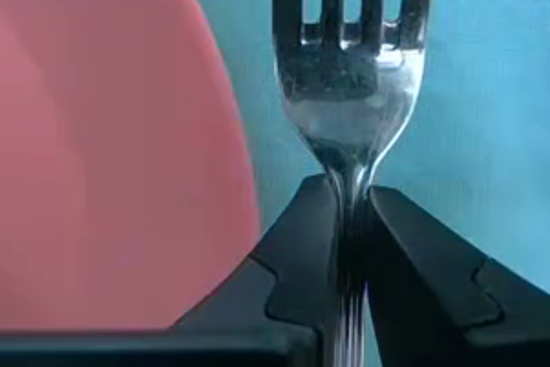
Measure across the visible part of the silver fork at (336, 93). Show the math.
Actual size ~ 2.4 cm
Edges: (282, 89), (414, 100)
Size in pixels = sqrt((414 - 282)**2 + (100 - 89)**2) = 132 px
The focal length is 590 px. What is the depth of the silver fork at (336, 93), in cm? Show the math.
Depth = focal length * actual size / size in pixels = 590 * 2.4 / 132 = 10.7 cm
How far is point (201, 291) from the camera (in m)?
0.140
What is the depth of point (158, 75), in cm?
13.7
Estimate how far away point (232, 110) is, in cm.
13.4
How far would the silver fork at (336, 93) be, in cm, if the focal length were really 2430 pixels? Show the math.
Depth = focal length * actual size / size in pixels = 2430 * 2.4 / 132 = 44.2 cm
